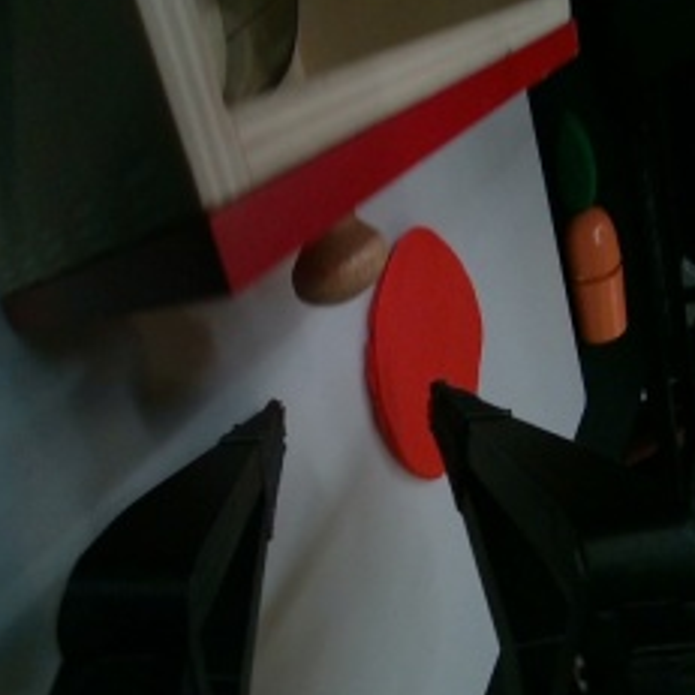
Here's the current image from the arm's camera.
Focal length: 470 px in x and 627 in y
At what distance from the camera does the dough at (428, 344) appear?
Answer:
20.2 centimetres
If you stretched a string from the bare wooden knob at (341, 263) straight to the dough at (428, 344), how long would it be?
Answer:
11.0 centimetres
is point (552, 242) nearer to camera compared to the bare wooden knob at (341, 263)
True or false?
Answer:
false
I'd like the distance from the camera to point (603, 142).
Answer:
43.8 centimetres
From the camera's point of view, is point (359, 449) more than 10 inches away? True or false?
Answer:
false
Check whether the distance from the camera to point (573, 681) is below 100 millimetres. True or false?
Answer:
true
